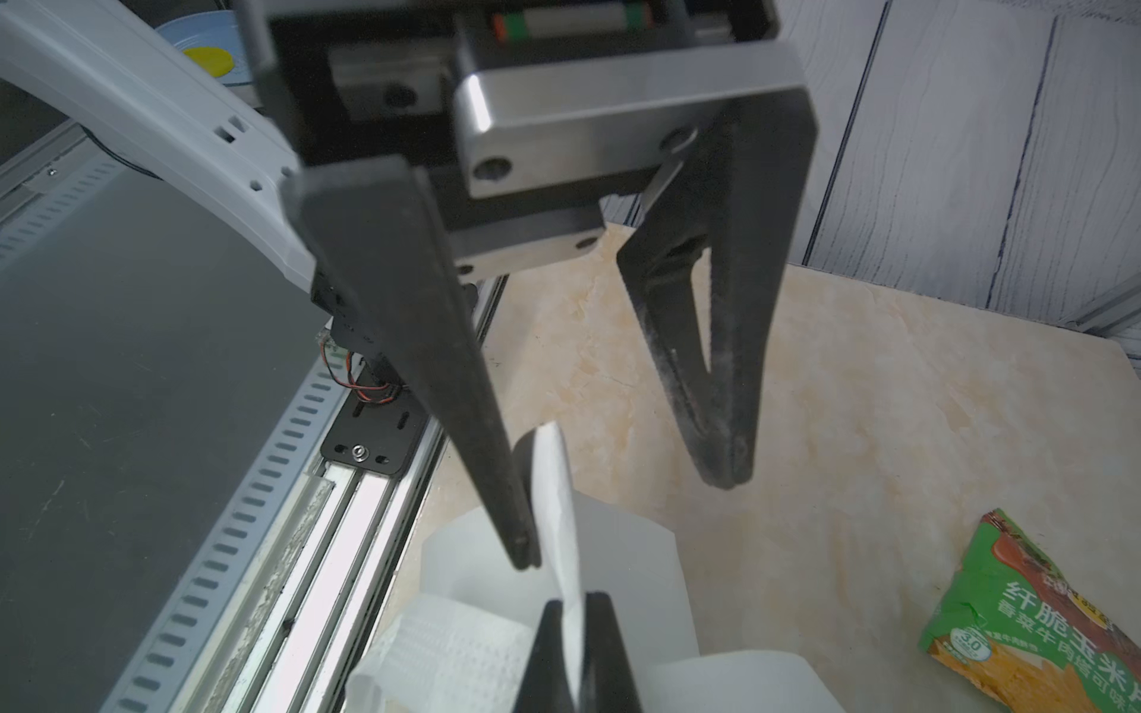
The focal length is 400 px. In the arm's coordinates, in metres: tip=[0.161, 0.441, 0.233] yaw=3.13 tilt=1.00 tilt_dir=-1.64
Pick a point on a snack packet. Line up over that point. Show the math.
Snack packet: pixel (1016, 630)
Where the gripper would land: (567, 608)
Gap right in the picture ≈ 0.324 m
Gap up in the picture ≈ -0.001 m
Picture right, in the arm's axes = (cos(yaw), sin(yaw)) = (cos(3.13), sin(3.13)) = (-1.000, 0.012)
Picture up, in the arm's axes = (-sin(yaw), cos(yaw)) = (-0.012, -1.000)
Move = gap right × picture right + gap up × picture up = 0.324 × (-1.000, 0.012) + (-0.001) × (-0.012, -1.000) = (-0.324, 0.005) m
New position = tip + move = (0.161, 0.441) + (-0.324, 0.005) = (-0.163, 0.446) m
Length of the move = √((-0.324)² + 0.005²) = 0.324 m
Lined up before the move (within 0.02 m)? 0.324 ≥ 0.02, so no
